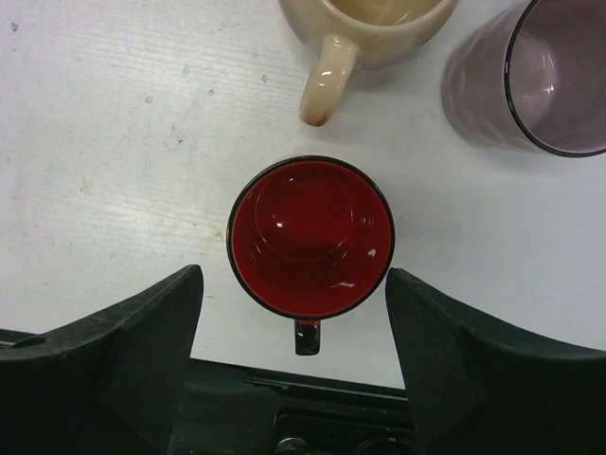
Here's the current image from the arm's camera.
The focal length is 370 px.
1. If the rule is 'grab the upright red mug @ <311, 237> unless it is farther from the camera than the beige mug @ <360, 28>', should the upright red mug @ <311, 237> be grabbed?
[A] yes
[B] no
B
2. With y measured upward from the image's bottom edge, is the y of the beige mug @ <360, 28> greater than the y of the upright red mug @ <311, 237>?
[A] yes
[B] no
A
3. Viewed upside down, would the beige mug @ <360, 28> look higher in the photo than the upright red mug @ <311, 237>?
[A] yes
[B] no
B
4. For an observer way out past the upright red mug @ <311, 237> and the beige mug @ <360, 28>, facing the camera, which would be the foreground object, the upright red mug @ <311, 237> or the beige mug @ <360, 28>?
[A] the beige mug
[B] the upright red mug
B
